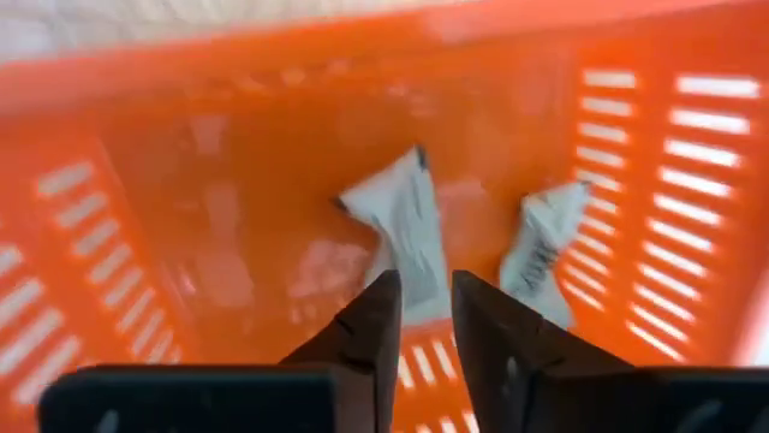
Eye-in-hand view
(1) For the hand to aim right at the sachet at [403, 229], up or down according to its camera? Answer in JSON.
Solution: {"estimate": "up"}
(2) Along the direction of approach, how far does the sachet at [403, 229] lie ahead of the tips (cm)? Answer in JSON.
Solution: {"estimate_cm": 1.0}
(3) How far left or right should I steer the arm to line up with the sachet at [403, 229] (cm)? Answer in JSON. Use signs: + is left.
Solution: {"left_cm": 0.6}
